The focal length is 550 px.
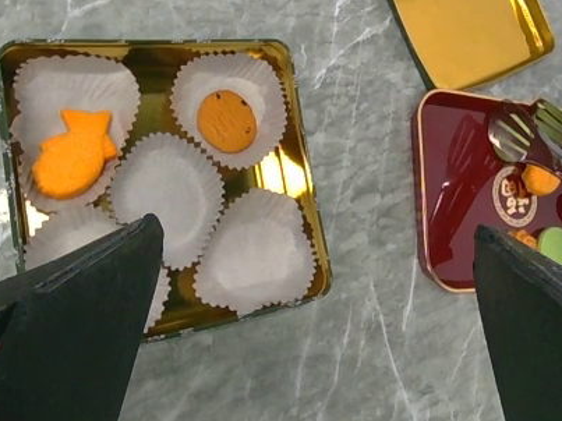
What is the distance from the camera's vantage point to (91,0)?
363 millimetres

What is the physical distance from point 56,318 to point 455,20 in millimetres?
473

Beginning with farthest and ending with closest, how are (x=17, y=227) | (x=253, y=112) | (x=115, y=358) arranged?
(x=253, y=112) > (x=17, y=227) > (x=115, y=358)

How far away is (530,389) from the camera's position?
10.4 cm

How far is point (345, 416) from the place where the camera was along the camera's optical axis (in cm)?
39.7

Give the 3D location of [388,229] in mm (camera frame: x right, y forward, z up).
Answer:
(85, 428, -15)

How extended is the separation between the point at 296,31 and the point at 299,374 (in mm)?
255

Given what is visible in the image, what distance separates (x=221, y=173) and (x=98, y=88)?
3.56 inches

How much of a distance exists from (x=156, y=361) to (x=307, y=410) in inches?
4.32

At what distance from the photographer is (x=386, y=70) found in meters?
0.446

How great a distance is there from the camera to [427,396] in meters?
0.425

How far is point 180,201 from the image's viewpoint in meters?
0.342

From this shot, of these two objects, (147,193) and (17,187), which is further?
(147,193)

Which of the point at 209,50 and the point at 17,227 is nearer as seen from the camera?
the point at 17,227

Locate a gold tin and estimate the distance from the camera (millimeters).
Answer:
(142,48), 335 millimeters

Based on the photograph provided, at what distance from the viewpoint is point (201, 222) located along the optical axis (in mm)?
342

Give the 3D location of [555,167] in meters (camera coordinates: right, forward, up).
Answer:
(0.222, 0.420, 0.034)

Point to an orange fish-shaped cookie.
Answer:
[74, 154]

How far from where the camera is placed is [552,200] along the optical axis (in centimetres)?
49.9
